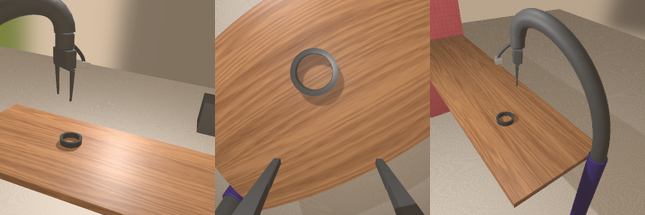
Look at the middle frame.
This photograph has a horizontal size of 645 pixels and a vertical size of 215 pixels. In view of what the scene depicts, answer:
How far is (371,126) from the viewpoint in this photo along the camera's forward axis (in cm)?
35.7

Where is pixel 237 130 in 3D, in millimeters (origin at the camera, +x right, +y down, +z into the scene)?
(-223, 60, 370)

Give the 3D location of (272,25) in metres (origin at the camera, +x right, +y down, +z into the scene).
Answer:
(-0.113, -0.178, 0.304)

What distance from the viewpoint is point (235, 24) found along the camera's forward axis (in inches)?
11.87

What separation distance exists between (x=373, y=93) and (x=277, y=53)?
23.1 cm

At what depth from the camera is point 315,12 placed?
0.295 m

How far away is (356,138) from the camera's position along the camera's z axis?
366 millimetres

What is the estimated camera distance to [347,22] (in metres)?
0.299

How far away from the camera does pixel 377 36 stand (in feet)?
0.999

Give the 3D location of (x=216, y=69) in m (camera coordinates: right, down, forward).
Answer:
(-0.269, -0.093, 0.330)

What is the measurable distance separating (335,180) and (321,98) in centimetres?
23.1

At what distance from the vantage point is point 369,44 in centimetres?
31.0

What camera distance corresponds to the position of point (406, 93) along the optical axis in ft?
1.098

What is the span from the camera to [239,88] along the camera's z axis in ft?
1.120
